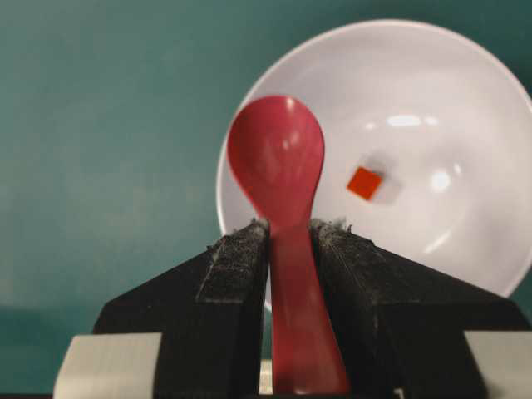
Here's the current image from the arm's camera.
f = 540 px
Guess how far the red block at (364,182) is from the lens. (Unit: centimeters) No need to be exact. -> 27
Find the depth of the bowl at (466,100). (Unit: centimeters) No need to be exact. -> 26
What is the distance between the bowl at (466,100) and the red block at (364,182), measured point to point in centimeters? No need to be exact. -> 6
